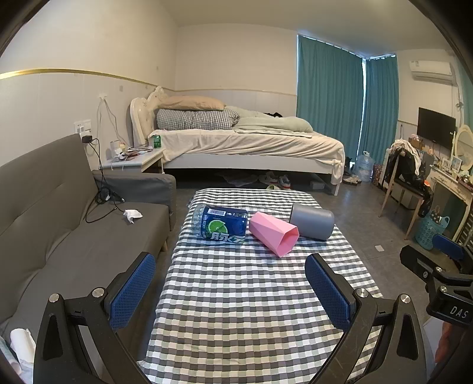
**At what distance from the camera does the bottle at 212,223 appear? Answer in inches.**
13.9 in

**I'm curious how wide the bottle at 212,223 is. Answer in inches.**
2.7 in

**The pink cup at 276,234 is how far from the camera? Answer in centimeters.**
32.6 cm

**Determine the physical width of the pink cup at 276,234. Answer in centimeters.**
5.8 cm

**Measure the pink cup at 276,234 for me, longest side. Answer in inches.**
4.2 in

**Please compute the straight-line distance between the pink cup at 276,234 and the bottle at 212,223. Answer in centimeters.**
12.5 cm

